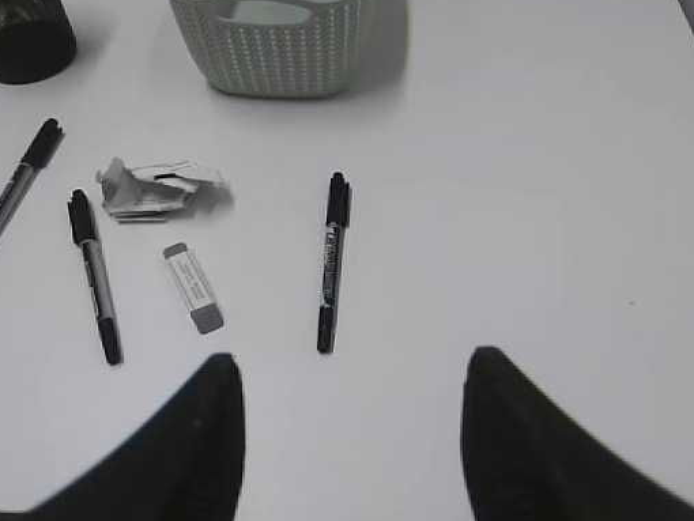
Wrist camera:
> What is the distance between the camera and the basket located at (271,37)? [m]
0.464
> Who is nearer to the camera, the spot at pixel (419,144) or the spot at pixel (183,304)?
spot at pixel (183,304)
> Checking: how far is the pen located at (332,260) from my camera right now? [m]
0.412
> The spot at pixel (23,70) is how far from the camera? [m]
0.533
